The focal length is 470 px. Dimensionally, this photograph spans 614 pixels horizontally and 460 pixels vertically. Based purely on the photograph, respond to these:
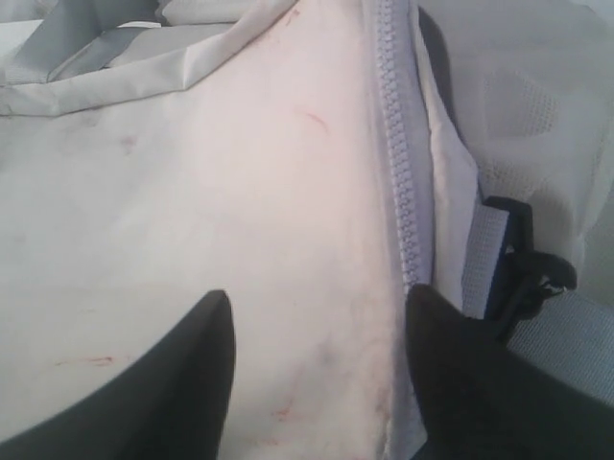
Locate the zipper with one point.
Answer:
(398,143)

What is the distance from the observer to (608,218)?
25.0 centimetres

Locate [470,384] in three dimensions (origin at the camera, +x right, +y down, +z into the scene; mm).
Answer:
(26, 28, 76)

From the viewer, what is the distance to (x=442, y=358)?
9.0 cm

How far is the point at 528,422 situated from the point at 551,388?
0.49 inches

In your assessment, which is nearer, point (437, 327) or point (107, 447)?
point (107, 447)

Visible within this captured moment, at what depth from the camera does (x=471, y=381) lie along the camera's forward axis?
7.6 cm

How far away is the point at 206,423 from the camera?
0.316 feet

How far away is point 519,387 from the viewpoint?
72 millimetres

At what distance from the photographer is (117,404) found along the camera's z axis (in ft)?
0.236

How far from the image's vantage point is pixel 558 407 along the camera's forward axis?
0.216 feet

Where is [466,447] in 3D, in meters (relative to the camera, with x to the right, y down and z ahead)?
(0.027, 0.040, 0.079)

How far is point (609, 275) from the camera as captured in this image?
0.241m

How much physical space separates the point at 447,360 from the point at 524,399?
20 mm

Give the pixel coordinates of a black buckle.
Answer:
(519, 259)

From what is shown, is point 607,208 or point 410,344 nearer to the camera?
point 410,344
